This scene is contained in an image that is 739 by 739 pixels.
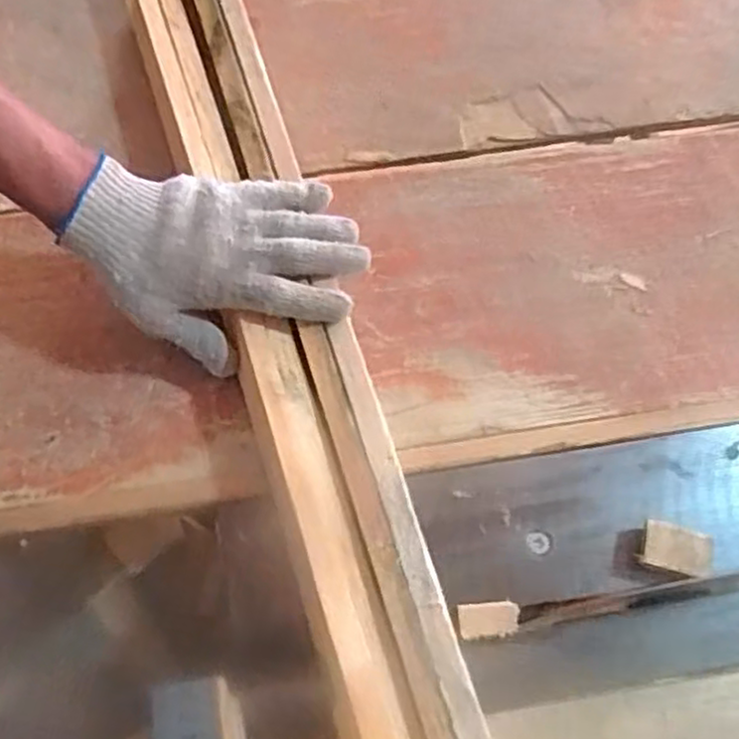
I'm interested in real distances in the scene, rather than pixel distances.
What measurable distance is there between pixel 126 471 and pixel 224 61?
341 mm

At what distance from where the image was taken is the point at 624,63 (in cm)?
64.9

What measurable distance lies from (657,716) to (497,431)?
0.652ft

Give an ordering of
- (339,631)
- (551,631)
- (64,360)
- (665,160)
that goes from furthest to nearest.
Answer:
(665,160) > (64,360) > (551,631) > (339,631)

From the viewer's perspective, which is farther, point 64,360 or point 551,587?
point 64,360

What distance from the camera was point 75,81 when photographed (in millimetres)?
639

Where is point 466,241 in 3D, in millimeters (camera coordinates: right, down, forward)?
(75, -99, 568)

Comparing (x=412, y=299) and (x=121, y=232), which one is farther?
(x=412, y=299)

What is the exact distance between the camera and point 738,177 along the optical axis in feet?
1.994

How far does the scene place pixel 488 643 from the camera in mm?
447

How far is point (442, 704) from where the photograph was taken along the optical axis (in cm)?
38.9

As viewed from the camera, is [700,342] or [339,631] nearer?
[339,631]

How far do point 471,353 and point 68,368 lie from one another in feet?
0.952

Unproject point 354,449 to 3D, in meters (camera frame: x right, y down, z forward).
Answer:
(-0.010, 0.050, 0.448)

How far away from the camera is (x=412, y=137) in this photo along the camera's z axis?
24.03 inches

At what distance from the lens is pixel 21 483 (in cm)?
46.5

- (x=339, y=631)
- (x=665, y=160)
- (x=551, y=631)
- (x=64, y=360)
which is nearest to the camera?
(x=339, y=631)

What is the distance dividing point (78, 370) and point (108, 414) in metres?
0.043

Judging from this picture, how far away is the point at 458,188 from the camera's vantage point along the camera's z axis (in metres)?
0.593

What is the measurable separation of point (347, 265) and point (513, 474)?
0.183 metres

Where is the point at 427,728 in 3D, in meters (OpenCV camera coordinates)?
(0.031, 0.193, 0.383)

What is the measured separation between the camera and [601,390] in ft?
1.703

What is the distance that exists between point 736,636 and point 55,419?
0.471 metres
